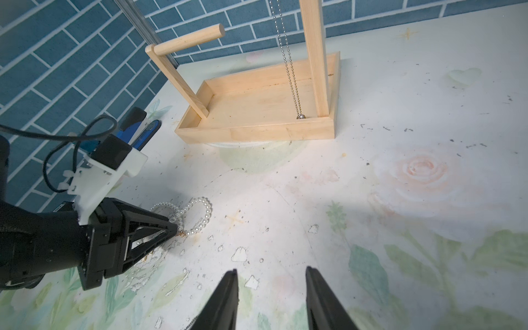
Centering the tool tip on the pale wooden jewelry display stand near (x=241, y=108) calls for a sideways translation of 5.8 centimeters left.
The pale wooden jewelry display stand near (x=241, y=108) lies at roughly 40.1 centimeters from the camera.
